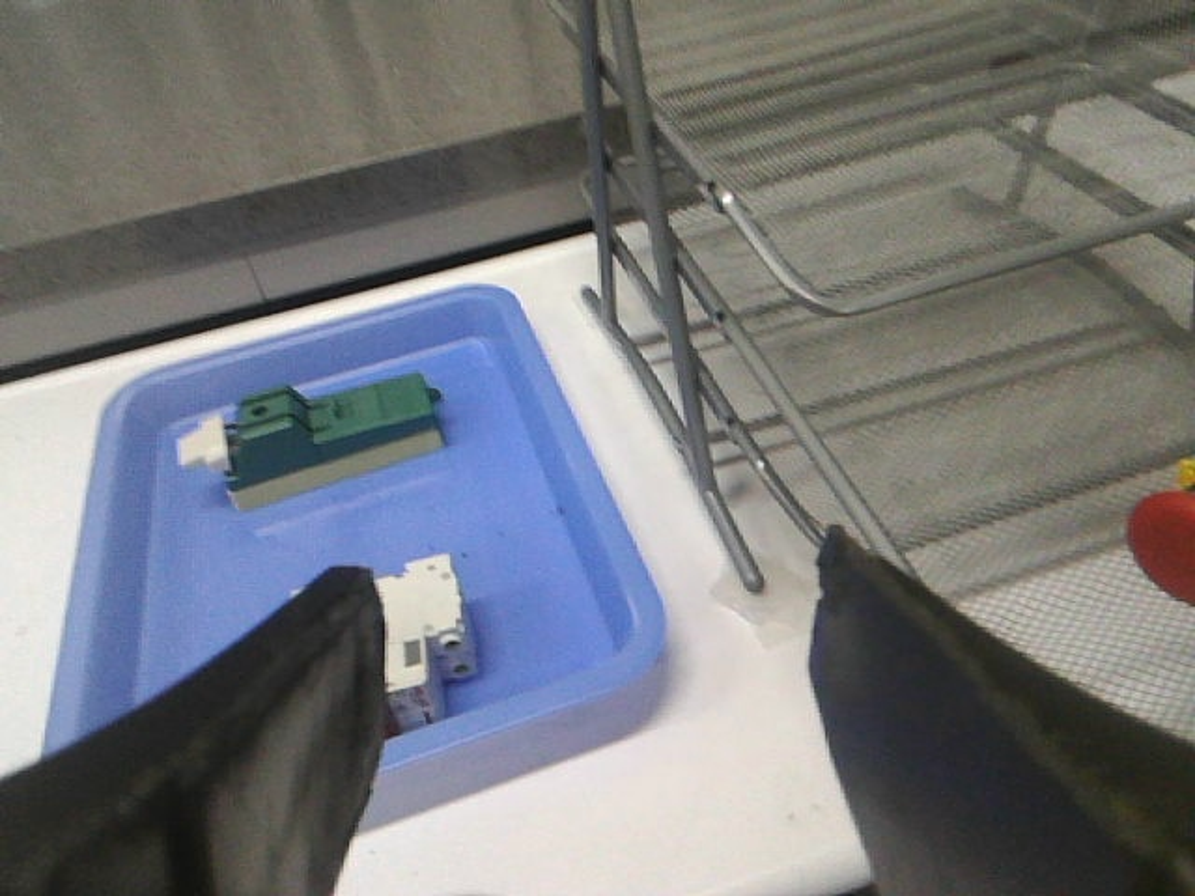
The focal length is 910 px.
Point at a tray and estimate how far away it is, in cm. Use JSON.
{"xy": [180, 570], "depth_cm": 49.6}
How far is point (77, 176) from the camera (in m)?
0.602
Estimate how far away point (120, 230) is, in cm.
61.0
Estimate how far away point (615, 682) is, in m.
0.374
